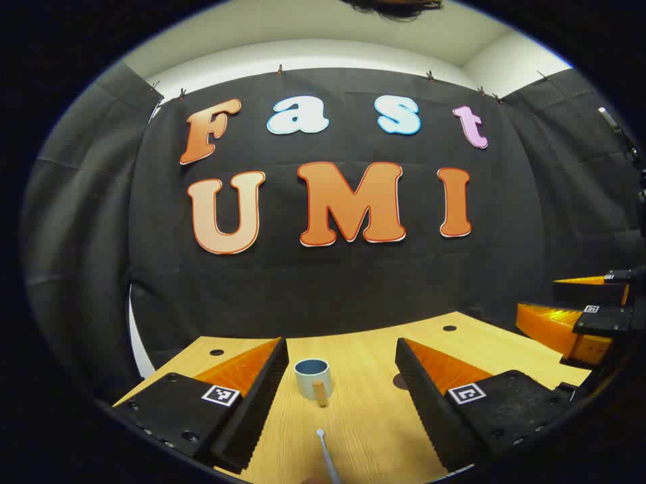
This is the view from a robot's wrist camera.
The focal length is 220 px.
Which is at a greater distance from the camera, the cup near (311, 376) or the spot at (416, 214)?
the spot at (416, 214)
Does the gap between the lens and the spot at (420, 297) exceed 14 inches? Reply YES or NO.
YES
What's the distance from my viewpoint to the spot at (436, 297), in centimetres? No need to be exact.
78 centimetres
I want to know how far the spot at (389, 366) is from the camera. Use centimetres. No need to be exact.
47 centimetres
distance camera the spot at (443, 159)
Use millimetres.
766 millimetres
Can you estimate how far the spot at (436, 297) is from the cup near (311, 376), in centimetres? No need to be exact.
67 centimetres
